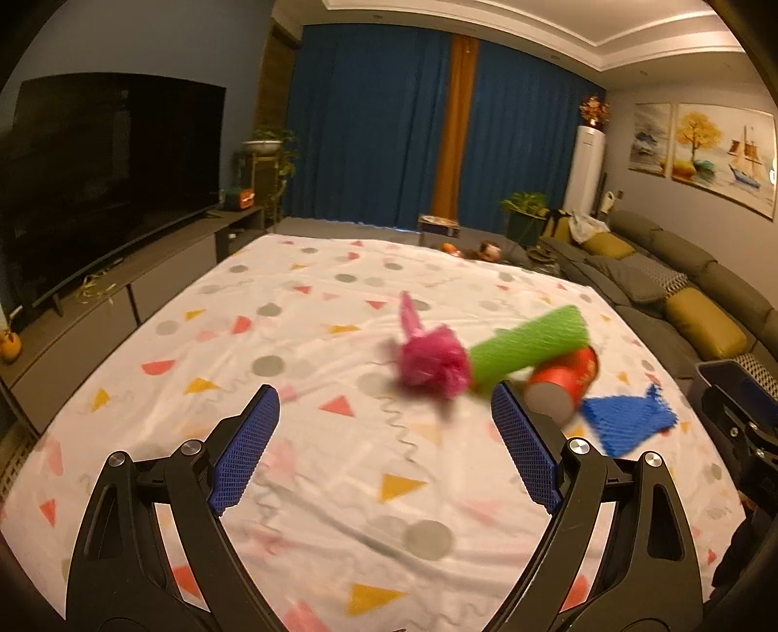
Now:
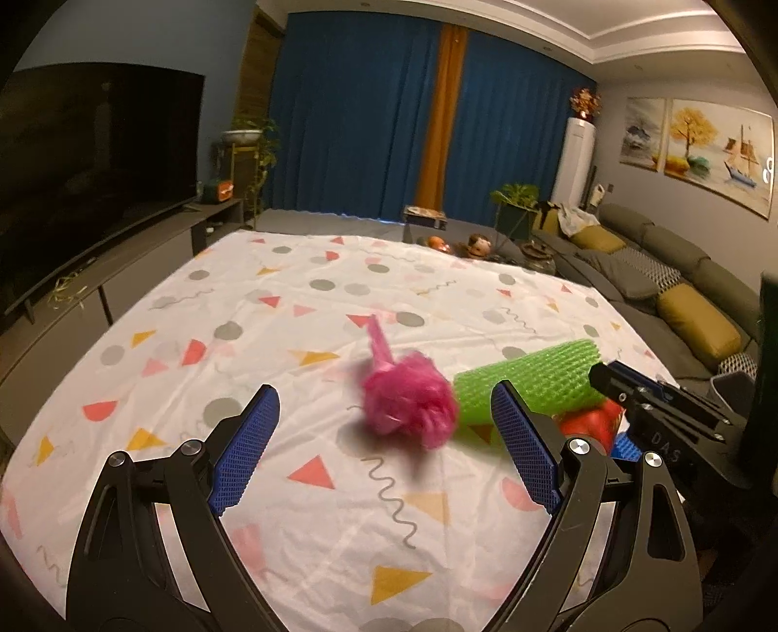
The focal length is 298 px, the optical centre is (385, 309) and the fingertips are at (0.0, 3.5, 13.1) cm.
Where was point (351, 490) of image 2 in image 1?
[367, 418]
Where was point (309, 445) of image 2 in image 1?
[335, 387]
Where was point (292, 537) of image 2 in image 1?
[320, 450]
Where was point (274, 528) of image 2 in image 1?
[305, 443]
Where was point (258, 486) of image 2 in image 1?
[295, 414]
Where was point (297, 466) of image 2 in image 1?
[326, 401]
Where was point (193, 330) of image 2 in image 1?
[238, 309]
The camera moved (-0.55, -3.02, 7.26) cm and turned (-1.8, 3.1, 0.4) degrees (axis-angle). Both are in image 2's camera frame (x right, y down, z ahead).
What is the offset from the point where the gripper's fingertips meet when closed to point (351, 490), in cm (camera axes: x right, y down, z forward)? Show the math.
Same point in image 1: (367, 418)
Lens distortion: too large to triangulate
Depth by eye ≈ 15.8 cm
Right of the camera ≈ -2.1 cm
Down from the camera ≈ 11.1 cm
From the fingertips = (right, down, depth) − fingertips = (-2.1, 11.1, 15.8) − (0.0, 3.5, 13.1) = (-2.1, 7.6, 2.7) cm
Is that point where the fingertips would close? no
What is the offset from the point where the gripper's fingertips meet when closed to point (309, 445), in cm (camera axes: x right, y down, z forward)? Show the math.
Same point in image 1: (335, 387)
Lens distortion: too large to triangulate
Depth by eye ≈ 18.1 cm
Right of the camera ≈ -5.1 cm
Down from the camera ≈ 9.1 cm
From the fingertips = (right, down, depth) − fingertips = (-5.1, 9.1, 18.1) − (0.0, 3.5, 13.1) = (-5.1, 5.6, 5.0) cm
Is that point where the fingertips would close? no
